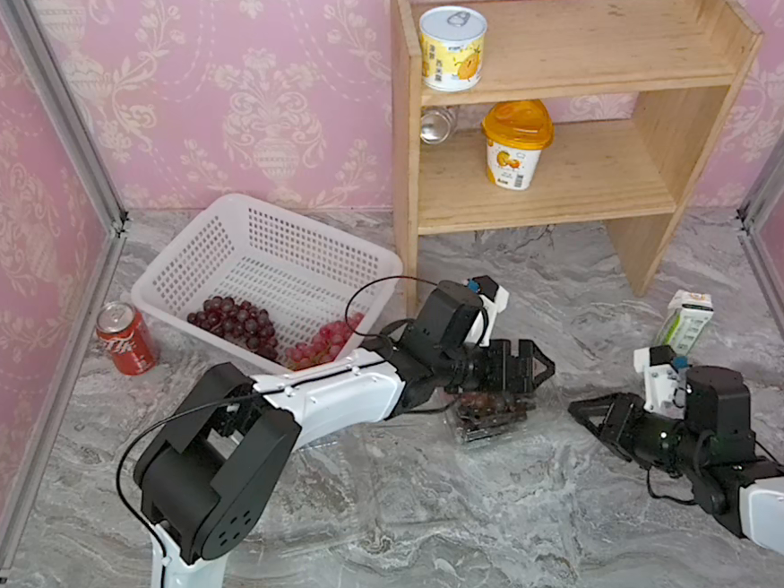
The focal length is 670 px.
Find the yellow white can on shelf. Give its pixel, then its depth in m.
(452, 54), 0.722 m
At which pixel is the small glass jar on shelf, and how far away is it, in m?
(437, 122), 0.964 m
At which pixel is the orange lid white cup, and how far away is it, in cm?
(516, 133), 89.5 cm
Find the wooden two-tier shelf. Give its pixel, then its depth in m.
(597, 112), 1.095 m
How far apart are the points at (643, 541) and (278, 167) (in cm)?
82.5
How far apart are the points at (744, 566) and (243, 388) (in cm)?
69.4
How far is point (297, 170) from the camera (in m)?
1.188
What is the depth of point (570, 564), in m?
0.842
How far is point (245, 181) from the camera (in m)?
1.206
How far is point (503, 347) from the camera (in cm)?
80.3
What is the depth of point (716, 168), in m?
1.188
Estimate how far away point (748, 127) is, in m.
1.121
